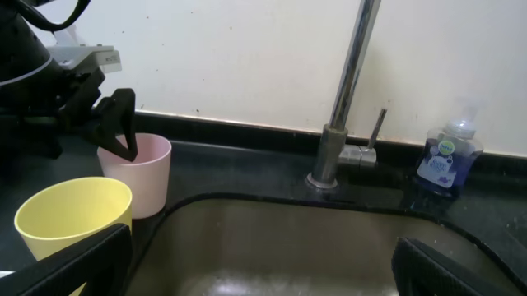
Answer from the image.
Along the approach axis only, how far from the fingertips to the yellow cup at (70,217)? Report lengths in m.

Approx. 0.092 m.

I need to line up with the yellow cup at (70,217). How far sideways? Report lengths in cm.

For the yellow cup at (70,217): 18.5 cm to the left.

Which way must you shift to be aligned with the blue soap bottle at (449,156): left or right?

right

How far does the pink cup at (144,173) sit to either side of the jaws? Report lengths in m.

Close to 0.138 m to the left.

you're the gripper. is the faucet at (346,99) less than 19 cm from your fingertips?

nope

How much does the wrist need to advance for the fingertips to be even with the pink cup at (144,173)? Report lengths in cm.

15.0 cm or so.

